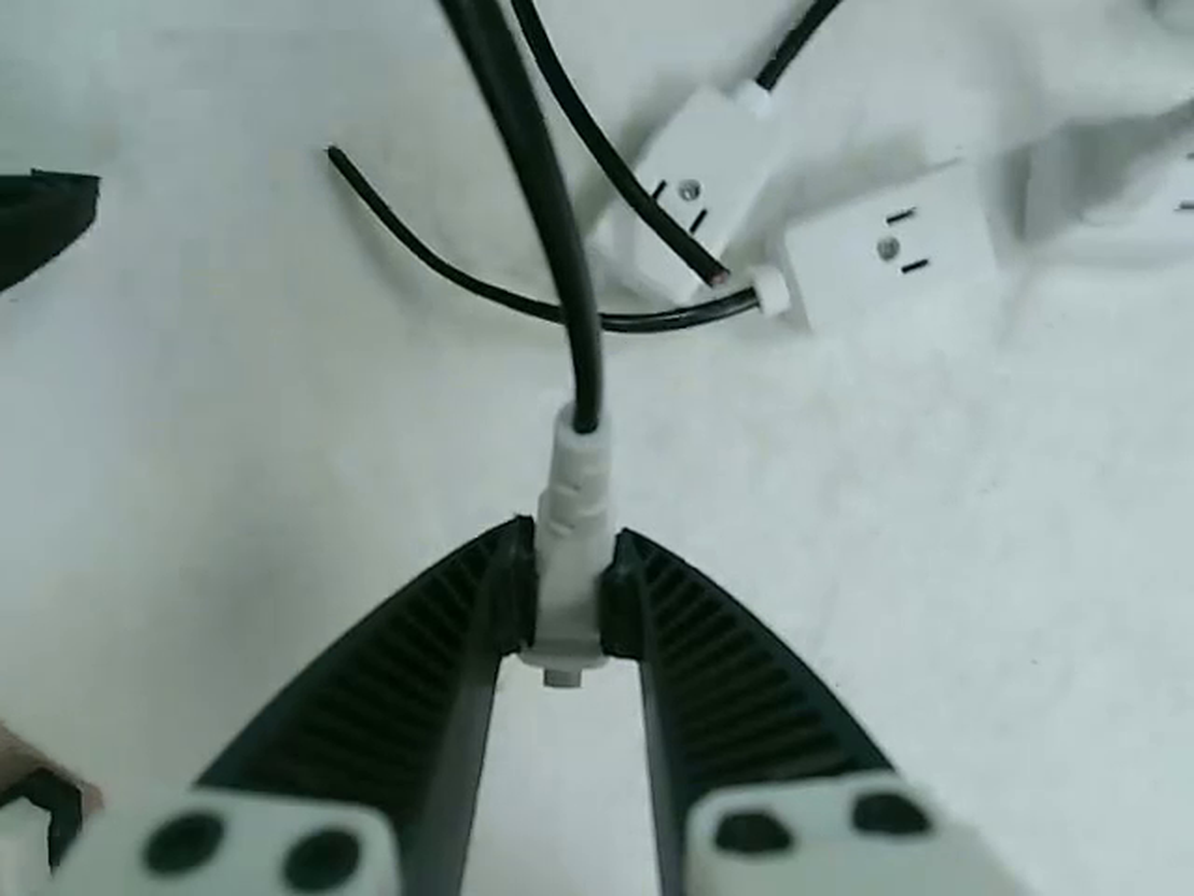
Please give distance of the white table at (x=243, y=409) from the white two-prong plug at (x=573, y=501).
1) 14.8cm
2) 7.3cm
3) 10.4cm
1) 14.8cm
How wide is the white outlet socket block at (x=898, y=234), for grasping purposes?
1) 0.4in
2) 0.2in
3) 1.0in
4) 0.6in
3) 1.0in
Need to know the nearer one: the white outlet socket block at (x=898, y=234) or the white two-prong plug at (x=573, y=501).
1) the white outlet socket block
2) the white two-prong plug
2) the white two-prong plug
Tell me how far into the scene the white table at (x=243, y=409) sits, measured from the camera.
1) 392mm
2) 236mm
2) 236mm
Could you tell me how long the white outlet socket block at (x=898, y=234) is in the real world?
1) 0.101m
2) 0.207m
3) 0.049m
3) 0.049m
